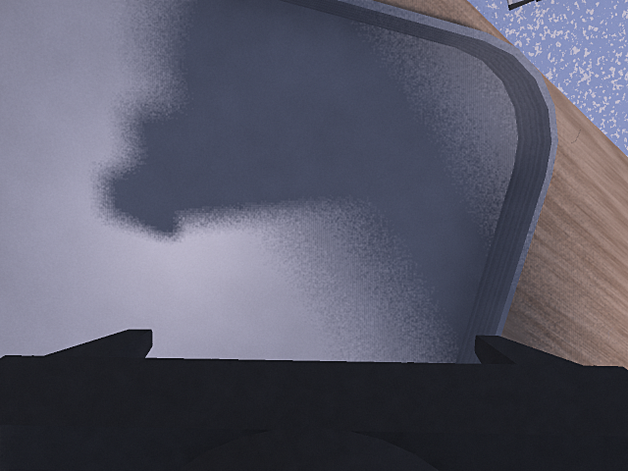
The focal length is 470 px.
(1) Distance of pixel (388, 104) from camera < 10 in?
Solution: Yes.
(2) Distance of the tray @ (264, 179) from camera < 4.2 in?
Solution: No.
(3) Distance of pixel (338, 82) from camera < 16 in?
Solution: Yes.
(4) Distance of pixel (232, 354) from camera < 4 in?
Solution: No.
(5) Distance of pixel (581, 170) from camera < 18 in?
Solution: Yes.
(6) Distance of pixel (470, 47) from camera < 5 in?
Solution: No.
